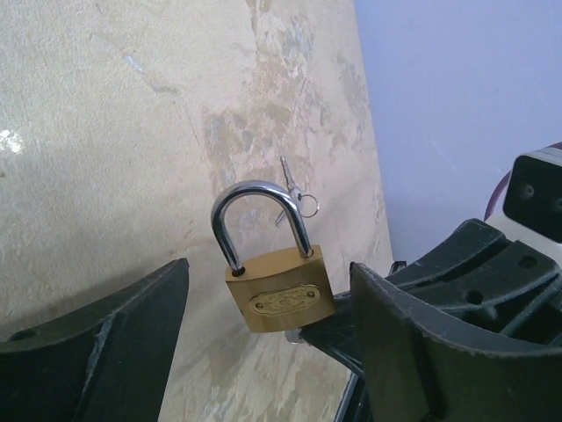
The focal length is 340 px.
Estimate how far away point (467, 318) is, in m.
0.16
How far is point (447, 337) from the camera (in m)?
0.07
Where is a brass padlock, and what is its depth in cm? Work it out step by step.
Pixel: (279, 289)
Opposite edges: (229, 265), (309, 244)
Apparent span = √((309 - 229)² + (265 - 244)²) = 83 px
True span ≈ 3.0 cm
Distance from the camera = focal length · true span / apparent span = 340 · 3.0 / 83 = 12.3 cm
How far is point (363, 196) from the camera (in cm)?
46.2
